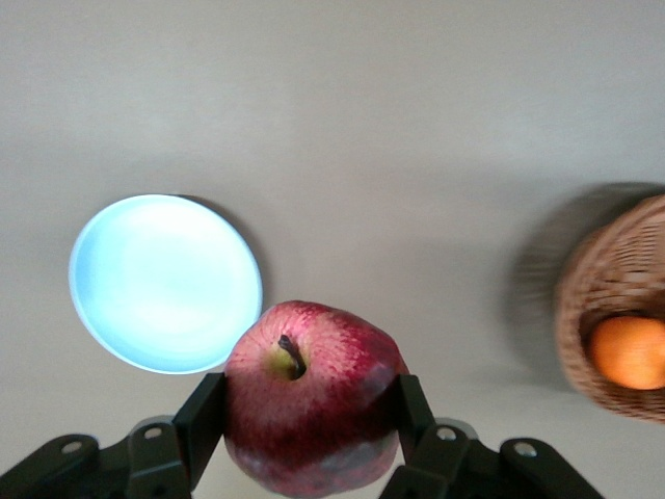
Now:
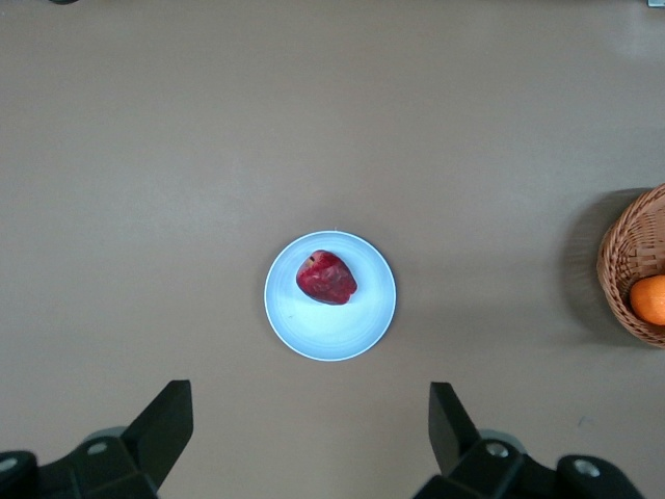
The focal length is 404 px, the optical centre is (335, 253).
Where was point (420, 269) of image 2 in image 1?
[305, 262]
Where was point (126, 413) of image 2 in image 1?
out of view
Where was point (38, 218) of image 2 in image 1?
out of view
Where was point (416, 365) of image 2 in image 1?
hidden
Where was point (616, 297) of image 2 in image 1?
[570, 345]
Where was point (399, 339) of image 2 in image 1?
hidden
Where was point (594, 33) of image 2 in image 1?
out of view
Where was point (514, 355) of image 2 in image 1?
[423, 387]
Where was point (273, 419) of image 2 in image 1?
[99, 428]
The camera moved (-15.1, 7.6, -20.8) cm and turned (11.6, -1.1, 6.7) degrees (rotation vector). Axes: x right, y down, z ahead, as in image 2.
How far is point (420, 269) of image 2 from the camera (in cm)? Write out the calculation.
Same point in image 1: (305, 262)
Lens distortion: small
With the camera's turn undone = (305, 262) rotated by (-11.6, 1.1, -6.7) degrees = (318, 348)
Parallax in x = 318 - 420 = -102 px
Pixels from centre = 318 - 335 = -17 px
Depth = (focal length · move right - pixels from centre · move ahead) / parallax = (404 · (-15.1) - (-17) · (-20.8)) / (-102) = (-6100.4 - 353.6) / (-102) = -6454 / (-102) = 63.3 cm
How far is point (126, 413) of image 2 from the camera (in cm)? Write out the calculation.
Same point in image 1: out of view, so can't triangulate
Depth ≈ 65.4 cm
